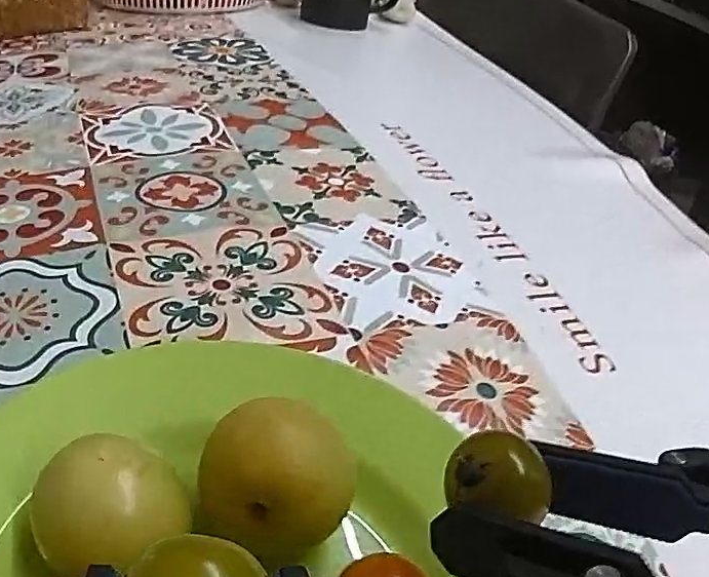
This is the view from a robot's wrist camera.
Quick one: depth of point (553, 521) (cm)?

21.2 cm.

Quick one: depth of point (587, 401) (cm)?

29.2 cm.

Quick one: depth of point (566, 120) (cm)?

62.4 cm.

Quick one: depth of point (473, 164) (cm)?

47.0 cm.

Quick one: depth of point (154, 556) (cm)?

9.6 cm.

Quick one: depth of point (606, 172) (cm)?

53.4 cm.

